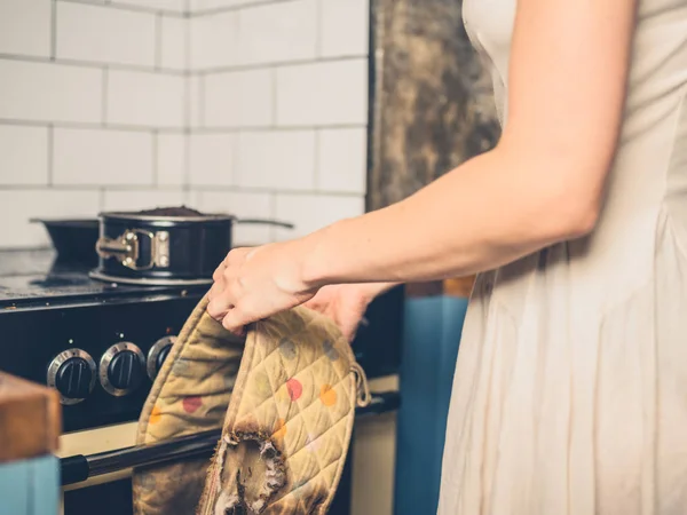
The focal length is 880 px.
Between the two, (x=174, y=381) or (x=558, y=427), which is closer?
(x=558, y=427)

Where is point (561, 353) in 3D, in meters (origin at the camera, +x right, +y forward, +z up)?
(0.19, 0.79, -0.09)

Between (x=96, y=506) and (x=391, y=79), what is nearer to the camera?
(x=96, y=506)

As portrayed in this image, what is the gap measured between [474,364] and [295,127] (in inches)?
31.0

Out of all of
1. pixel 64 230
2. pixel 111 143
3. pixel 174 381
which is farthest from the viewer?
pixel 111 143

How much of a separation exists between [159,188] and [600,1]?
1.24 m

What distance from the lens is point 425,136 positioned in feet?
4.77

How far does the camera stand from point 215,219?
3.81ft

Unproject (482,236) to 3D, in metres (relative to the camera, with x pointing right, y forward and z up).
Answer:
(0.11, 0.69, 0.02)

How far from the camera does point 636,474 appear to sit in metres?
0.77

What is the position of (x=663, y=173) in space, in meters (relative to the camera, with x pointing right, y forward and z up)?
(0.28, 0.77, 0.07)

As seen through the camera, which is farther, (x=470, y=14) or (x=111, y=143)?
(x=111, y=143)

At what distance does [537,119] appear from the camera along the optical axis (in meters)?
0.65

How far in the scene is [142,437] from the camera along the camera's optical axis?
1.01 metres

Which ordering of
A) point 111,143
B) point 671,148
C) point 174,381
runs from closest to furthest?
point 671,148 → point 174,381 → point 111,143

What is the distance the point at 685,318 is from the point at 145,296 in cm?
62

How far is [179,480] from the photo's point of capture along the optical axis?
41.5 inches

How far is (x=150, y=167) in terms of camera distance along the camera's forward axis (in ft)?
5.68

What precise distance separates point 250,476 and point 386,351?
1.53 feet

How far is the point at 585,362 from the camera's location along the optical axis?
77 cm

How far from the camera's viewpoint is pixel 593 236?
78cm

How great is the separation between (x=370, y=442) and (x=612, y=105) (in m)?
0.83

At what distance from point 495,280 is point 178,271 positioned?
1.53 ft
